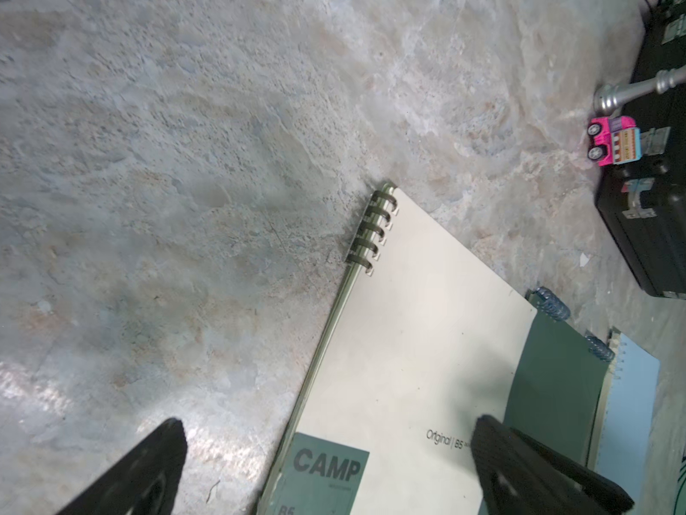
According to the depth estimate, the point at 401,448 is 195 millimeters from the camera.
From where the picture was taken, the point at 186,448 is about 91 millimeters away.
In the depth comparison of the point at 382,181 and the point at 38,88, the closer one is the point at 38,88.
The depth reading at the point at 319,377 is 160 millimeters.
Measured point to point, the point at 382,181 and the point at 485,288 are 124 millimeters apart.
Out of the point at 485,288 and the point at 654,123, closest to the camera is the point at 485,288.
